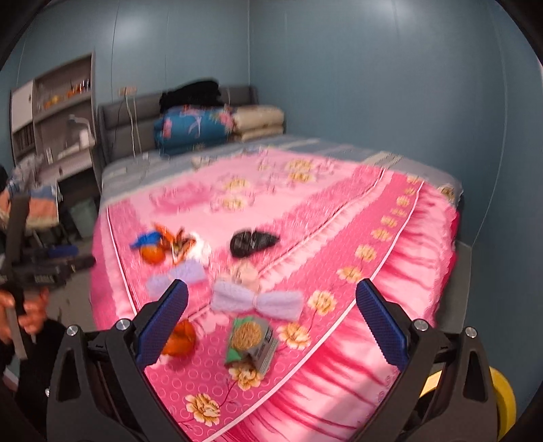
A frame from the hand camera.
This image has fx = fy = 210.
depth to the biscuit packet at <253, 340> (centimeters)	23.5
depth to pixel <216, 88> (centimeters)	151.0
depth to pixel <164, 149> (centimeters)	142.0
depth to pixel <210, 177> (centimeters)	92.5
depth to pixel <389, 131> (centimeters)	134.0
